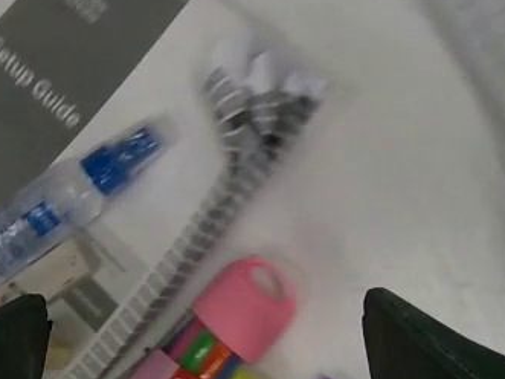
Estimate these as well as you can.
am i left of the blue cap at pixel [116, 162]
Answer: no
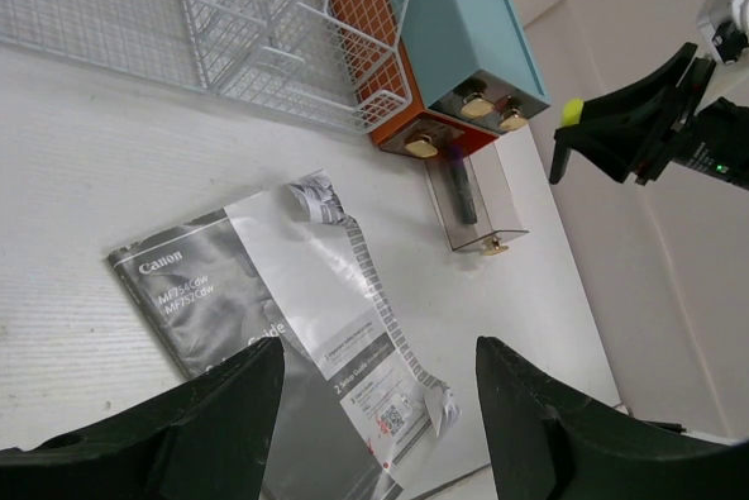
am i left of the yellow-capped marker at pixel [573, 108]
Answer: yes
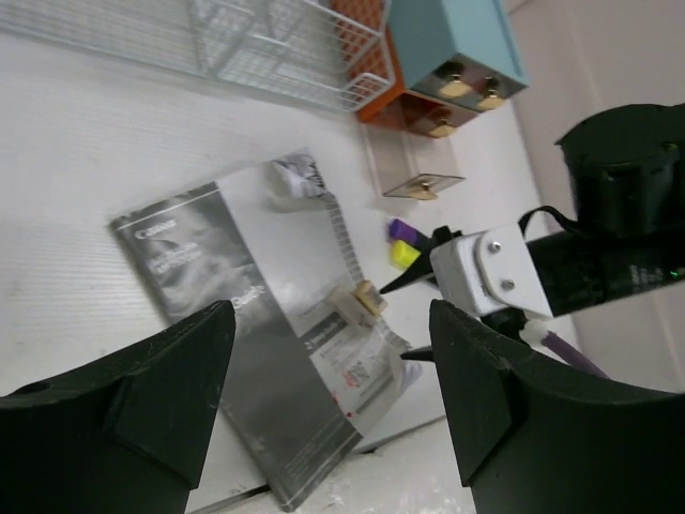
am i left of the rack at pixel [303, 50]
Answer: no
